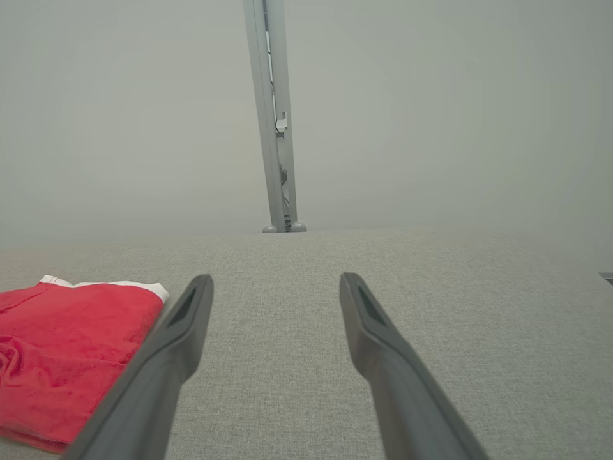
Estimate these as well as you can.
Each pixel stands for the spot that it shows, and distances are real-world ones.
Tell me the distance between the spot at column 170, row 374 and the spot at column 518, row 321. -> 33.8 centimeters
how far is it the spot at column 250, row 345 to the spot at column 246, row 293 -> 7.9 centimeters
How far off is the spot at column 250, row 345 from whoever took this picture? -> 28.1 centimeters
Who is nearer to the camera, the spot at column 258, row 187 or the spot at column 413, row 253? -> The spot at column 413, row 253
